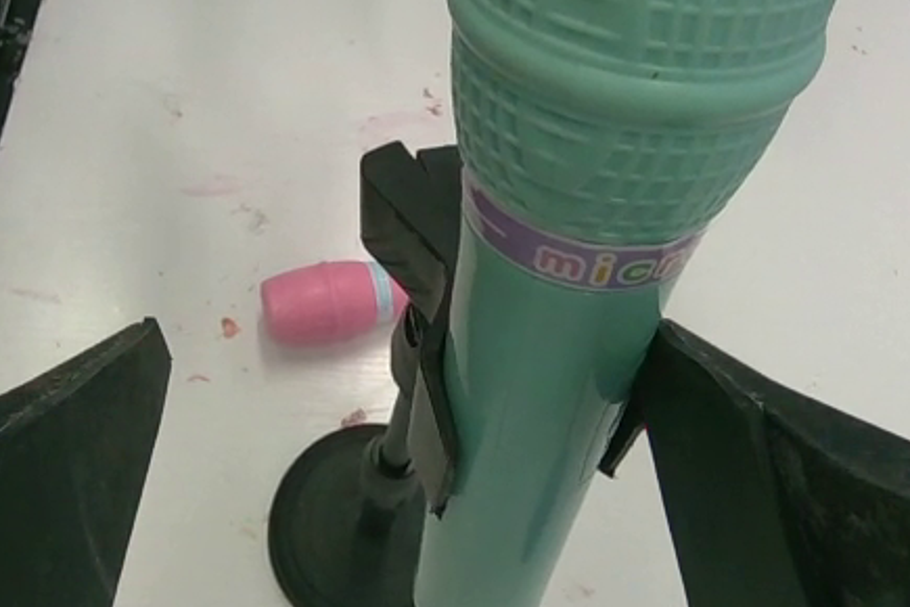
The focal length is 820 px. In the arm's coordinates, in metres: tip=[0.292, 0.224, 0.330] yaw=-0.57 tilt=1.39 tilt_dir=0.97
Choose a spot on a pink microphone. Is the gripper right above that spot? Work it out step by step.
Pink microphone: at (331, 302)
Spot straight below the gripper: (340, 575)
Offset right in the picture ≈ -0.012 m
Offset up in the picture ≈ 0.139 m
Picture right, in the arm's axes = (cos(yaw), sin(yaw)) = (cos(-0.57), sin(-0.57)) = (0.842, -0.540)
Picture up, in the arm's axes = (-sin(yaw), cos(yaw)) = (0.540, 0.842)
Move = offset right × picture right + offset up × picture up = -0.012 × (0.842, -0.540) + 0.139 × (0.540, 0.842) = (0.065, 0.124) m
New position = tip + move = (0.292, 0.224) + (0.065, 0.124) = (0.357, 0.348) m
Distance to move = √(0.065² + 0.124²) = 0.140 m
Lined up (within 0.02 m)? 0.140 ≥ 0.02, so no
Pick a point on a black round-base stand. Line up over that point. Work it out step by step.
Black round-base stand: at (350, 507)
Spot straight below the gripper: (340, 575)
Offset right in the picture ≈ 0.004 m
Offset up in the picture ≈ 0.033 m
Picture right, in the arm's axes = (cos(yaw), sin(yaw)) = (cos(-0.57), sin(-0.57)) = (0.842, -0.540)
Picture up, in the arm's axes = (-sin(yaw), cos(yaw)) = (0.540, 0.842)
Move = offset right × picture right + offset up × picture up = 0.004 × (0.842, -0.540) + 0.033 × (0.540, 0.842) = (0.021, 0.026) m
New position = tip + move = (0.292, 0.224) + (0.021, 0.026) = (0.313, 0.250) m
Distance to move = √(0.021² + 0.026²) = 0.033 m
Lined up before moving (within 0.02 m)? 0.033 ≥ 0.02, so no
